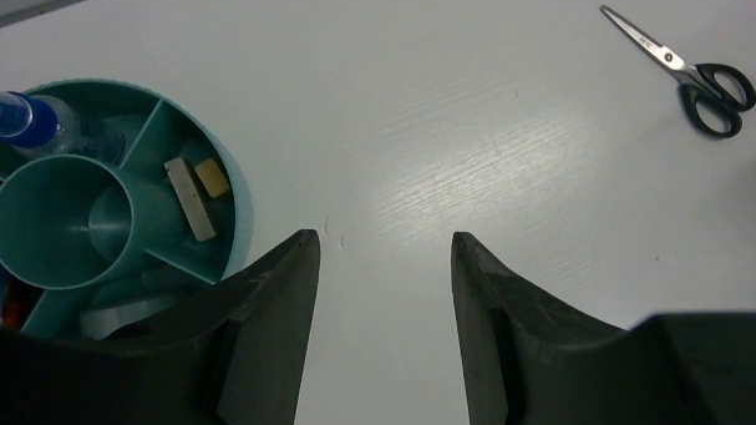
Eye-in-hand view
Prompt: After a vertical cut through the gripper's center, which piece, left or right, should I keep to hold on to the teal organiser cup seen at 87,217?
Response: Left

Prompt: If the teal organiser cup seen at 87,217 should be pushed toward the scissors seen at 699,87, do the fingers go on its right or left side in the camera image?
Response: Left

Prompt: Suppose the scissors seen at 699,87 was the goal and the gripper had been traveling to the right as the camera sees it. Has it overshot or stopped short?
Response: Stopped short

